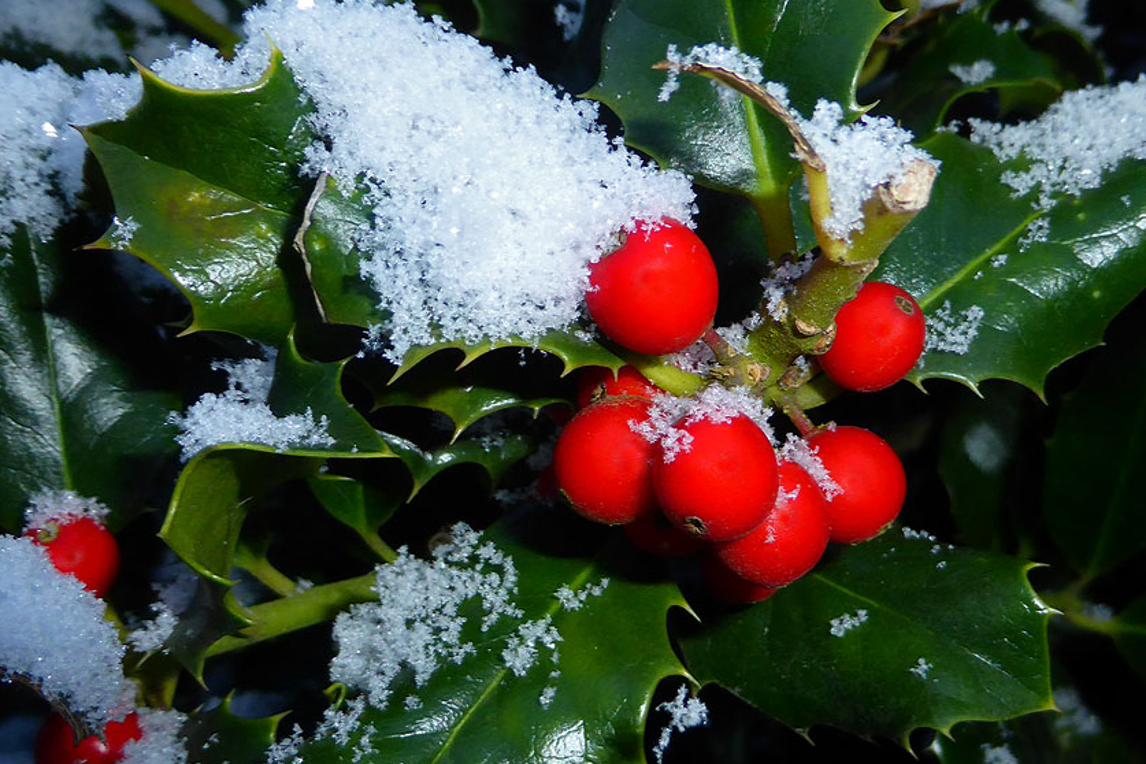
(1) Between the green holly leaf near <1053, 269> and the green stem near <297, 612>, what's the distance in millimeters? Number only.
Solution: 62
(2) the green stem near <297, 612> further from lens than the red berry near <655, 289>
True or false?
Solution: True
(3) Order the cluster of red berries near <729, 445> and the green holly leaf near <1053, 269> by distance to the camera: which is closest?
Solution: cluster of red berries
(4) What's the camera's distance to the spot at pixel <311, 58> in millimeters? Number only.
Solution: 79
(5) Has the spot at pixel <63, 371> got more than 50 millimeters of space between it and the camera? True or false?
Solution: True
